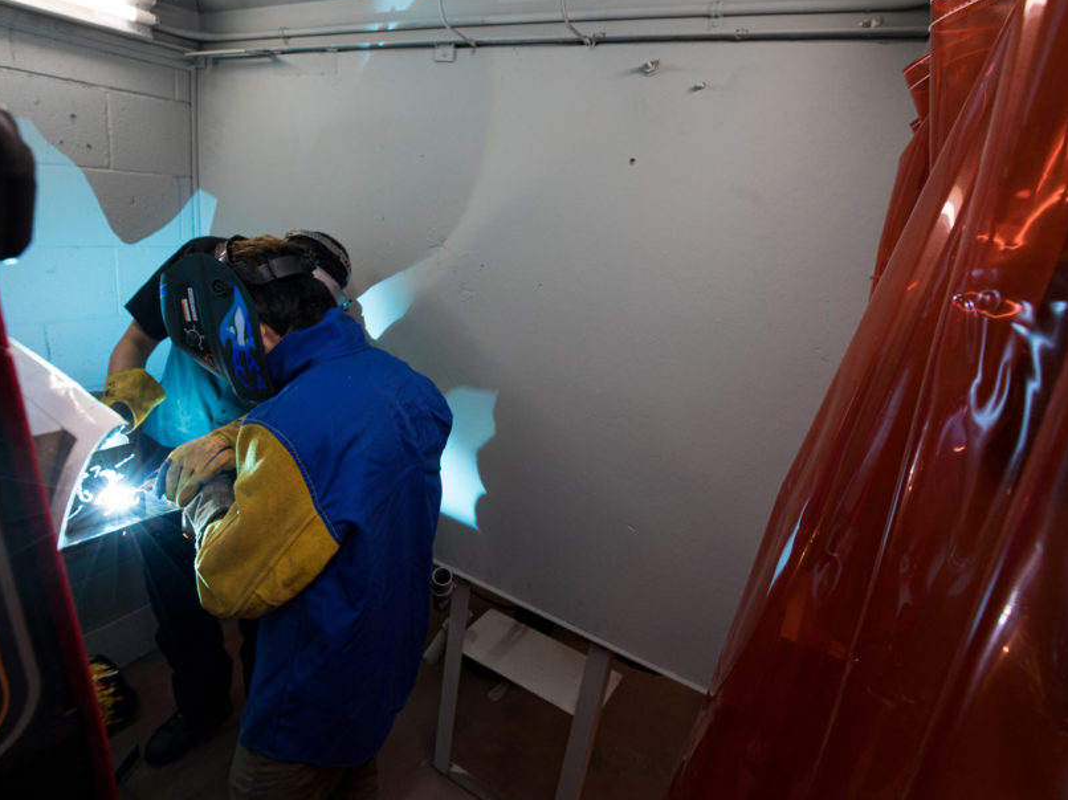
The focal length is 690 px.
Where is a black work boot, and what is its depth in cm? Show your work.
Pixel: (182, 735)
Edges: (145, 756), (231, 707)
Apparent size = sqrt((231 - 145)^2 + (756 - 707)^2) = 99 px
Actual size: about 26.1 cm
Distance = focal length * actual size / apparent size = 690 * 26.1 / 99 = 181.9 cm
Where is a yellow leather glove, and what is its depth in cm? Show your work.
Pixel: (198, 464)
Edges: (163, 493), (241, 420)
Apparent size = sqrt((241 - 163)^2 + (493 - 420)^2) = 107 px
Actual size: about 20.0 cm
Distance = focal length * actual size / apparent size = 690 * 20.0 / 107 = 129.0 cm
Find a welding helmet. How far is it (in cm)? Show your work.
Pixel: (221, 314)
Edges: (200, 248), (252, 404)
Apparent size = sqrt((252 - 200)^2 + (404 - 248)^2) = 164 px
Actual size: about 29.7 cm
Distance = focal length * actual size / apparent size = 690 * 29.7 / 164 = 125.0 cm
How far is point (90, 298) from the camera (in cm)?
183.3
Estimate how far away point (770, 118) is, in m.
1.162
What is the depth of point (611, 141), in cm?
128.9
